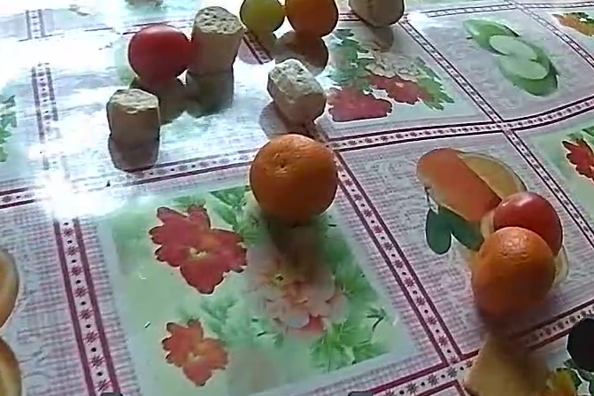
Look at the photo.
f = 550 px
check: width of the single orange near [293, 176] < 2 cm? no
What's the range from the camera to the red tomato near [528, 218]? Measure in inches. About 8.2 in.
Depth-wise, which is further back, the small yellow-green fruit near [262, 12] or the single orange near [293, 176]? The small yellow-green fruit is further away.
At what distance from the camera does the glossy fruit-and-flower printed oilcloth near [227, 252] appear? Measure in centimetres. 21.2 cm from the camera.
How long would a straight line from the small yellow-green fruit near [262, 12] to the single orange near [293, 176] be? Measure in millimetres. roughly 150 mm
